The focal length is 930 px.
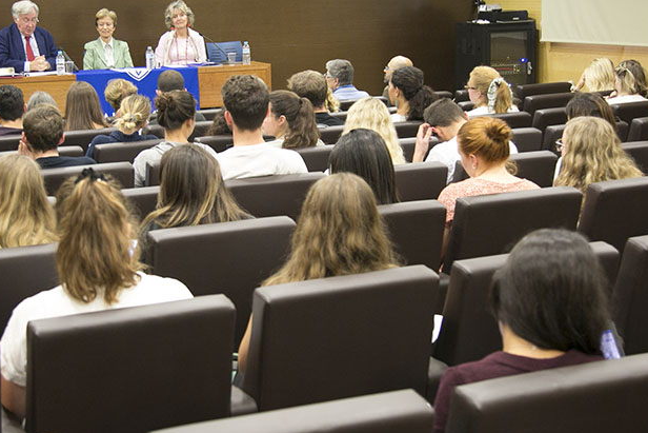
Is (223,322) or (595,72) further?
(595,72)

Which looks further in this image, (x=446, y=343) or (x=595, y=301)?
(x=446, y=343)

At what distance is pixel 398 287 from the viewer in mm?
2583

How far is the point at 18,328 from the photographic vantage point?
2514 mm

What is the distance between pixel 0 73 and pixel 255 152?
5247mm

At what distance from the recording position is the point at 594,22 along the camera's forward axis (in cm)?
1140

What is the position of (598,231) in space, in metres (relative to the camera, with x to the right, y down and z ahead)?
(1.11, 0.06, 3.85)

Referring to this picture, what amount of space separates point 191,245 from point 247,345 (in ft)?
1.37

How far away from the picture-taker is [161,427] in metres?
2.39

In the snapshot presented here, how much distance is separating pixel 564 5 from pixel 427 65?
1.92 metres

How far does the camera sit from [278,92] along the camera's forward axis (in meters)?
5.07

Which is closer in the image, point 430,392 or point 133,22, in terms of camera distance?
point 430,392

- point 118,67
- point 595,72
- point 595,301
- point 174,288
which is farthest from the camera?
point 118,67

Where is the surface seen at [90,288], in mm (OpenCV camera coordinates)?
(-627, 193, 2489)

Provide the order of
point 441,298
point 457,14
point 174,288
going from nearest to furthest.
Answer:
point 174,288
point 441,298
point 457,14

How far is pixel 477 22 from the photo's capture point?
11822mm

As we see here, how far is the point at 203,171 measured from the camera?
11.3 feet

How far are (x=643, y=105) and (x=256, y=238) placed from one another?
14.6 feet

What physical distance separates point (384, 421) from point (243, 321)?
1.80 meters

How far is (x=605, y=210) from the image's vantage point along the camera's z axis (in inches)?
152

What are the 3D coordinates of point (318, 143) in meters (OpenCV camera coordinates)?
(-0.03, -0.40, 5.14)

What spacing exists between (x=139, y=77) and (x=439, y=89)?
5.26 m

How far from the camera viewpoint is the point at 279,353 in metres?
2.51
